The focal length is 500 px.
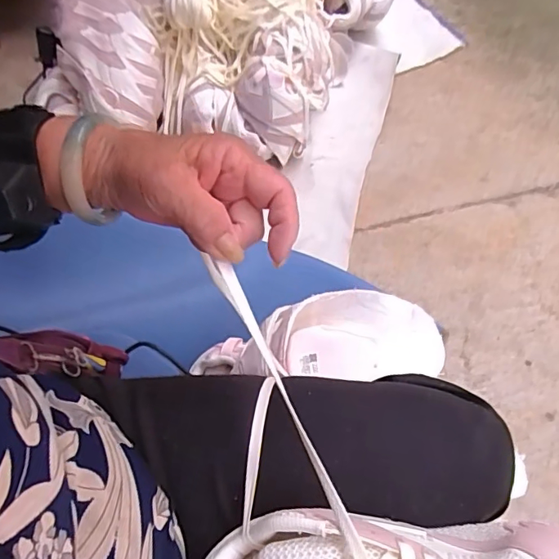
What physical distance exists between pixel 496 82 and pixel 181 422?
1.201 m

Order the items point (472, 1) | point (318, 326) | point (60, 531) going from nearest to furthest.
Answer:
point (60, 531), point (318, 326), point (472, 1)

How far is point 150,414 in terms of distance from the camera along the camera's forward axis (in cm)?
36.1

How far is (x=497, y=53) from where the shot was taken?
1315 millimetres

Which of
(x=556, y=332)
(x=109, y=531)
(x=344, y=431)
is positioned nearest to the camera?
(x=109, y=531)

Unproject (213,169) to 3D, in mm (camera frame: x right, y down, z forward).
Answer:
(-36, -58, 286)

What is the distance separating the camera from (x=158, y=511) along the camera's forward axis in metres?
0.301

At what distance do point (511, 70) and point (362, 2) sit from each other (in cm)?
39.0

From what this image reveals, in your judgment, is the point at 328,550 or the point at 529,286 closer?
the point at 328,550

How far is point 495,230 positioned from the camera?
100.1cm

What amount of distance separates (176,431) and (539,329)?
29.00 inches

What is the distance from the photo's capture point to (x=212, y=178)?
0.288 meters

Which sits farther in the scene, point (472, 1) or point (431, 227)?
point (472, 1)

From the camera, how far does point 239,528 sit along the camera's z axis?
301 millimetres

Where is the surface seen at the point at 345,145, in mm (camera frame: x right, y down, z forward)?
(144, -287, 1170)

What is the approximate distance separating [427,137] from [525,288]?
420 millimetres

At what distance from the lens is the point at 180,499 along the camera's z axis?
1.050 feet

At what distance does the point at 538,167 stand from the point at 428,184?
223 millimetres

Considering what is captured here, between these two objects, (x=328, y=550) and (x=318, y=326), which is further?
(x=318, y=326)

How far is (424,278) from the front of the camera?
953mm

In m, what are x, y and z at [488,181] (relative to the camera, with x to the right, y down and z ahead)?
(0.433, -0.195, 1.093)

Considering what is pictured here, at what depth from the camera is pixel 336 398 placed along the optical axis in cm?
35.5

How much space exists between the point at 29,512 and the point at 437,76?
1327mm
